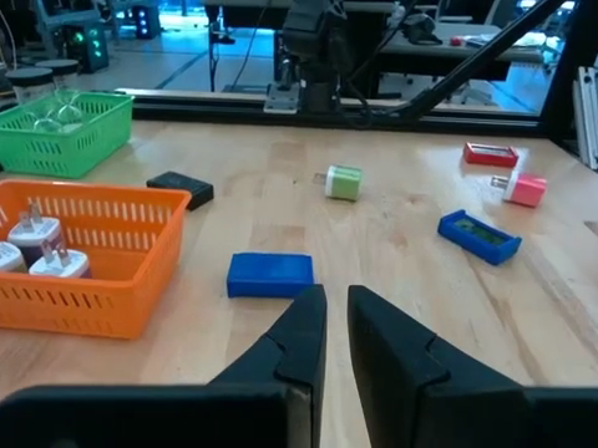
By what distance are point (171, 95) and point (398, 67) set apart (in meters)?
0.531

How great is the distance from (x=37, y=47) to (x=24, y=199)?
13.999 feet

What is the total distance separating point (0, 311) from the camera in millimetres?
240

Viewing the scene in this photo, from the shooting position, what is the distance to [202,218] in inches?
14.96

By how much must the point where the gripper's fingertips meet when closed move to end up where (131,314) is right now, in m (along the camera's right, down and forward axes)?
(-0.107, 0.032, 0.124)

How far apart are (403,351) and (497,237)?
320 millimetres

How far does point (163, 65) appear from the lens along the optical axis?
3.905 meters

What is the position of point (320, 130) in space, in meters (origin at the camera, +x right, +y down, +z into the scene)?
(0.032, -0.139, 0.601)

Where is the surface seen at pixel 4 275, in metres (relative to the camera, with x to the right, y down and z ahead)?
(-0.162, 0.029, 0.219)

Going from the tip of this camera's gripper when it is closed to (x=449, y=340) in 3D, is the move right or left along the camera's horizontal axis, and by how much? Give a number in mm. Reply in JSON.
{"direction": "right", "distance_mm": 89}

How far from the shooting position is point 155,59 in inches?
161.73

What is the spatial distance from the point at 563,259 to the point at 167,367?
331 millimetres

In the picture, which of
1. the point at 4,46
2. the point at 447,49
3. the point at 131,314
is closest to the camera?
the point at 131,314

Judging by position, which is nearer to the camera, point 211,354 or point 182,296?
point 211,354

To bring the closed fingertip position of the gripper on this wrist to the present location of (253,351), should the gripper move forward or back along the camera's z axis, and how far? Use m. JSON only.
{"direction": "back", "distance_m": 0.041}

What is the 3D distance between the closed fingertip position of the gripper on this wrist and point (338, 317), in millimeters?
175

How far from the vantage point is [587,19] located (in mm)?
533

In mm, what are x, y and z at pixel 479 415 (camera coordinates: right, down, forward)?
(20, 21, 43)

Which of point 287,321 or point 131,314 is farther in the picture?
point 131,314

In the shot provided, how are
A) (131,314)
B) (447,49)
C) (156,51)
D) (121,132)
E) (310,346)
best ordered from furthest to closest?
(156,51)
(447,49)
(121,132)
(131,314)
(310,346)

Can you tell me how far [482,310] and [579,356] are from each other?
0.063m

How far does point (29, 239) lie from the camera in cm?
28.0

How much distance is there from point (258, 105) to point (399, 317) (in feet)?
1.961

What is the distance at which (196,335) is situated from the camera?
25.8 cm

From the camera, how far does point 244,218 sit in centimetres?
38.3

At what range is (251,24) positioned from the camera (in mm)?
977

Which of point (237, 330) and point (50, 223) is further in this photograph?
point (50, 223)
